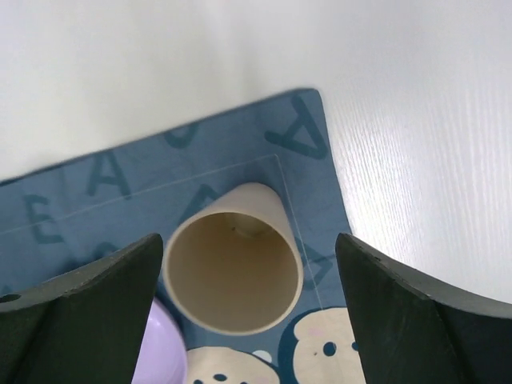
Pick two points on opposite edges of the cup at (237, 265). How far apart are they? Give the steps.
Actual size ~ 8.7 cm
Endpoints: (201, 211), (276, 324)
Size in pixels = sqrt((276 - 201)**2 + (324 - 211)**2) = 136 px
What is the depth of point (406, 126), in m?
0.280
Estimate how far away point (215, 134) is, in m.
0.298
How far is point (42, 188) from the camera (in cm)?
33.0
